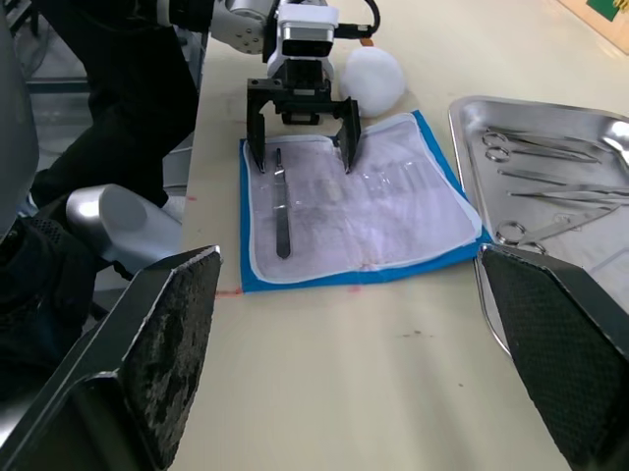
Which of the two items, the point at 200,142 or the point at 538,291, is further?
the point at 200,142

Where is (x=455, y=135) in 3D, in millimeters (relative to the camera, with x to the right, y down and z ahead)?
(135, -92, 366)

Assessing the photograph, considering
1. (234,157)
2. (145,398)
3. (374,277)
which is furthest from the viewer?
(234,157)

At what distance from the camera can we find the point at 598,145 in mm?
394

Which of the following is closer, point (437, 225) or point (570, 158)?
point (437, 225)

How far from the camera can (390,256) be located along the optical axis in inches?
11.06

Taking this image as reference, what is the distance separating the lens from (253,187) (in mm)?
315

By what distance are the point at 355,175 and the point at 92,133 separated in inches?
30.74

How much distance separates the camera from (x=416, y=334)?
249 millimetres

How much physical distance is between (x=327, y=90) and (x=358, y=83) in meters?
0.05

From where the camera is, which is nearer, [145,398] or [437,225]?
[145,398]

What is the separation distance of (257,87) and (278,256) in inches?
6.46

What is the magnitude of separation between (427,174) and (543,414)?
0.907ft

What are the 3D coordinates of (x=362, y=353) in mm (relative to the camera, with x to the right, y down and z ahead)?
(30, 77, 240)

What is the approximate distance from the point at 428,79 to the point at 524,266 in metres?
0.42

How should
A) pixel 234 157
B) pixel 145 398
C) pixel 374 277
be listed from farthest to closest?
1. pixel 234 157
2. pixel 374 277
3. pixel 145 398

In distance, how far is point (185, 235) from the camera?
0.29m

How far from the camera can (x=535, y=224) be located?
31.7 cm

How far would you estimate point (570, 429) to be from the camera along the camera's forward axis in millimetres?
67

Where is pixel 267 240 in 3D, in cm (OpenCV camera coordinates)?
(-3.4, 0.7, 28.3)

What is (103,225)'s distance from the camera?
429 millimetres

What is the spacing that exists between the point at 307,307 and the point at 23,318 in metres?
0.24

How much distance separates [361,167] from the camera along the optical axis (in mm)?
339
